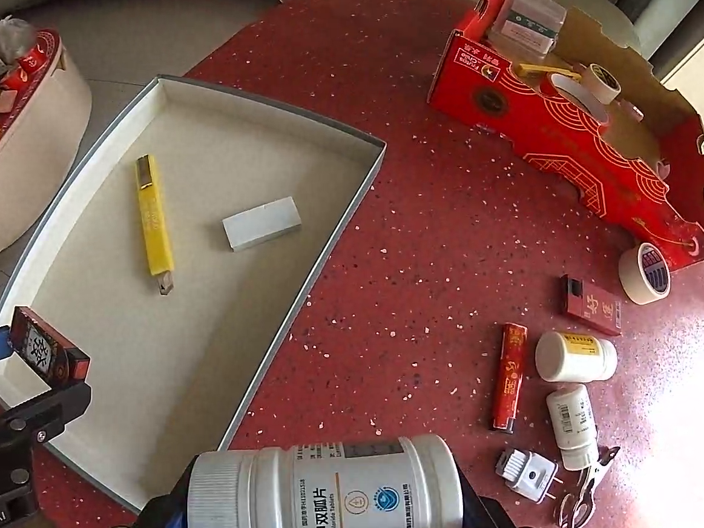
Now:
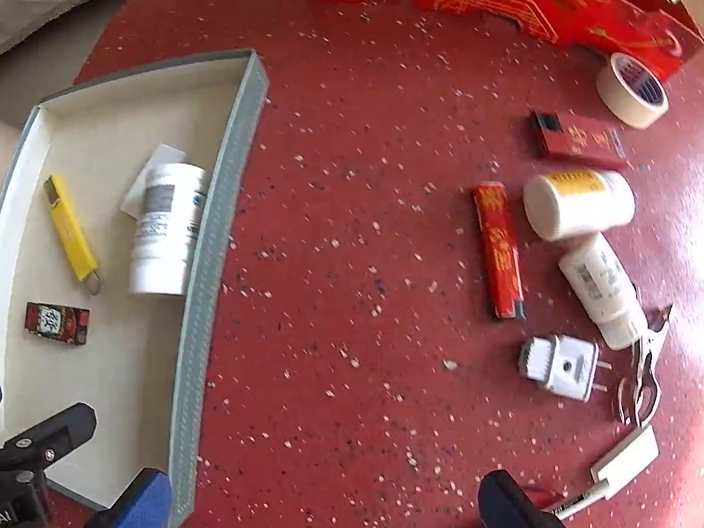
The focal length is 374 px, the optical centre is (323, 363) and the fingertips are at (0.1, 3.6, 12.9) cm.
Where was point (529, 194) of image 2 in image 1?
[544, 342]
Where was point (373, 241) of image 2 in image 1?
[421, 341]
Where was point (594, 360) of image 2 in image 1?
[552, 475]
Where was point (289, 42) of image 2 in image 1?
[403, 139]
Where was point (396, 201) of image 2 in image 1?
[446, 315]
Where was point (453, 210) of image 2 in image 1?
[485, 337]
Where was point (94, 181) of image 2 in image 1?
[191, 182]
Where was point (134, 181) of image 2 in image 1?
[234, 204]
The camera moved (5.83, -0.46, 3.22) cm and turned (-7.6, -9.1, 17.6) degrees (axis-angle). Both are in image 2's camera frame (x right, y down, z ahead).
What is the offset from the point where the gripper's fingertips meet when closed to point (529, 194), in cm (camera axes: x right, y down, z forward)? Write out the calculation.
Match in image 1: (544, 342)
Lens distortion: significant, but it mostly cancels in the depth
Without the rotation = (544, 342) rotated by (7.6, 9.1, -17.6) degrees = (613, 200)
Disparity in x = 613 - 529 = 84 px
Pixels from centre = 613 - 323 = 290 px
Depth = (focal length × move right - pixels from centre × move ahead) / disparity = (374 × 5.83 - 290 × 3.22) / 84 = (2180.42 - 933.8) / 84 = 1246.62 / 84 = 14.8 cm
Right of the camera ≈ 10.0 cm
Down from the camera ≈ -8.2 cm
Offset = (right, down, depth) - fingertips = (10.0, -8.2, 14.8) - (0.1, 3.6, 12.9) = (9.9, -11.8, 1.9) cm
If I closed now, would that point be between the fingertips? no
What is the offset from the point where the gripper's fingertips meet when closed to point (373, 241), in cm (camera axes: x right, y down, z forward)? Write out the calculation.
Match in image 1: (421, 341)
Lens distortion: small
Without the rotation = (421, 341) rotated by (7.6, 9.1, -17.6) degrees = (470, 248)
Disparity in x = 470 - 373 = 97 px
Pixels from centre = 470 - 323 = 147 px
Depth = (focal length × move right - pixels from centre × move ahead) / disparity = (374 × 5.83 - 147 × 3.22) / 97 = (2180.42 - 473.34) / 97 = 1707.08 / 97 = 17.6 cm
Right of the camera ≈ 2.4 cm
Down from the camera ≈ -6.0 cm
Offset = (right, down, depth) - fingertips = (2.4, -6.0, 17.6) - (0.1, 3.6, 12.9) = (2.3, -9.6, 4.7) cm
If I closed now, would that point be between the fingertips? no
